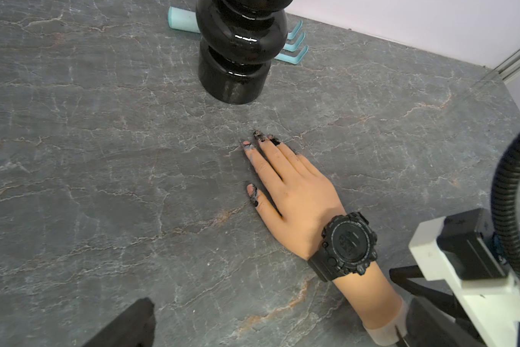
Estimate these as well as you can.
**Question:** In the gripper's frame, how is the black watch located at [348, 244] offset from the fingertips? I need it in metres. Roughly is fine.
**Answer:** Right by 0.07 metres, down by 0.08 metres, forward by 0.13 metres

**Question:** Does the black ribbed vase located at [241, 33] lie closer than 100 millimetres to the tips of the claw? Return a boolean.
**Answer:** False

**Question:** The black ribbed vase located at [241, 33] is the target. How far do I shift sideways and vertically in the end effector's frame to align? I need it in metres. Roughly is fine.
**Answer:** Left by 0.03 metres, up by 0.08 metres

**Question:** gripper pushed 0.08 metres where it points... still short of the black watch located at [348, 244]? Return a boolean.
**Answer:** True

